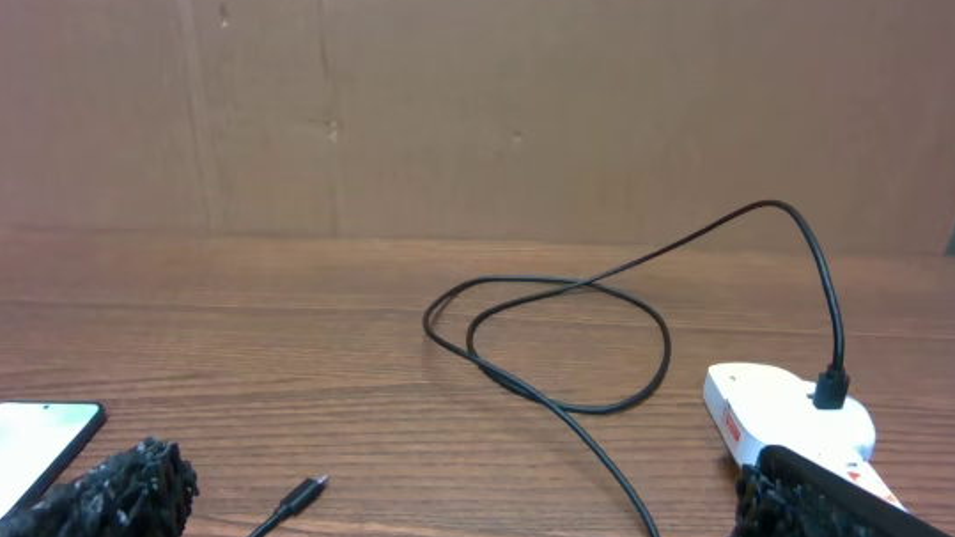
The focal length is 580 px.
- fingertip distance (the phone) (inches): 14.3
